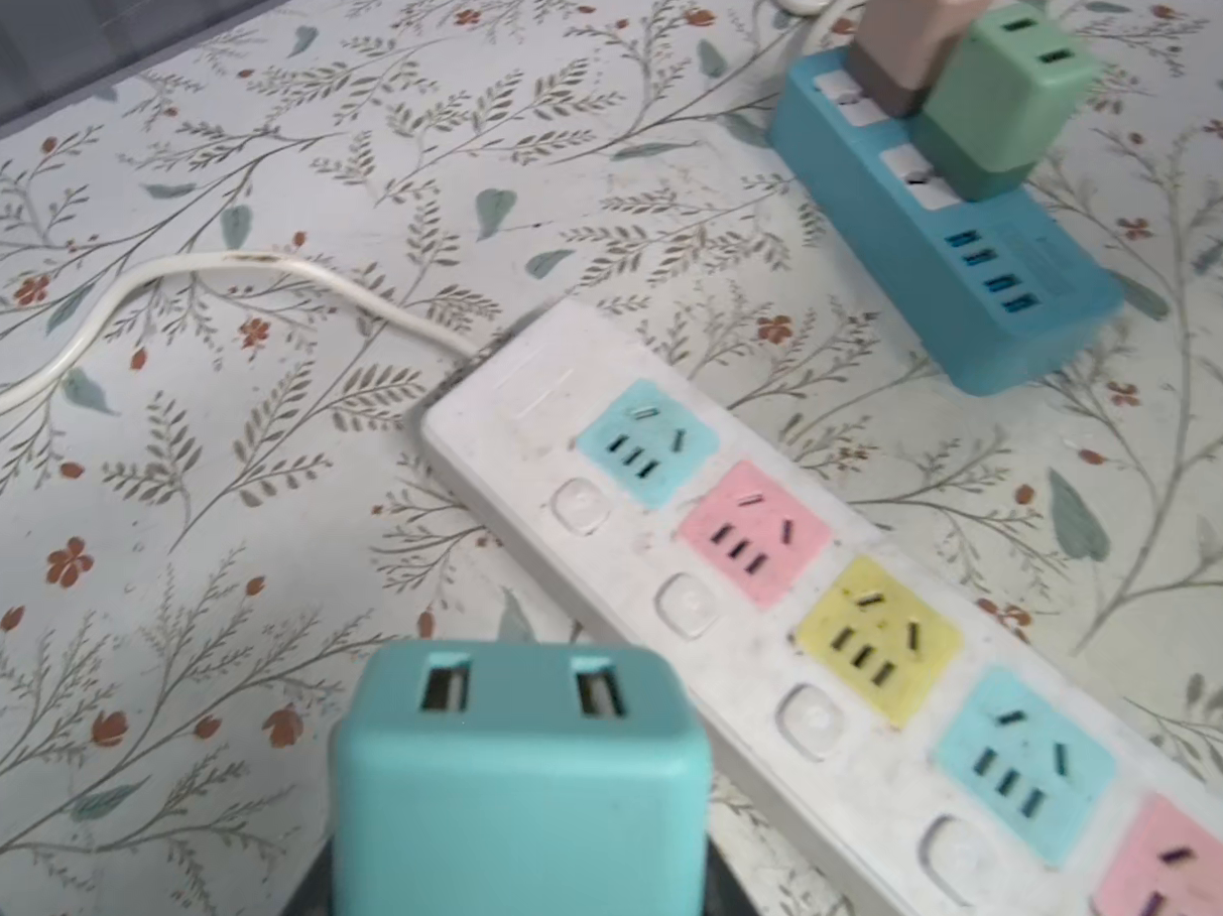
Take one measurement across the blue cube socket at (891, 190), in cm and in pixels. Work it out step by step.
Physical size ≈ 15.6 cm
Endpoints: (785, 85), (1066, 362)
Apparent size = √((1066 - 785)² + (362 - 85)²) = 395 px
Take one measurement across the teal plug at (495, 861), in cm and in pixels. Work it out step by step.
Physical size ≈ 3.9 cm
Endpoints: (334, 861), (704, 861)
Apparent size = 704 - 334 = 370 px
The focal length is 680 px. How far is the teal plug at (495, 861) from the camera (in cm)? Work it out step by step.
Depth = focal length × physical size / apparent size = 680 × 3.9 / 370 = 7.2 cm
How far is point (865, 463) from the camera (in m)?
0.25
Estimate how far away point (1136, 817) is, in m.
0.17
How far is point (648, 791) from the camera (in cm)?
6.9
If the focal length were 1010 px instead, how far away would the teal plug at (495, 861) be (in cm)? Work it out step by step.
Depth = focal length × physical size / apparent size = 1010 × 3.9 / 370 = 10.6 cm
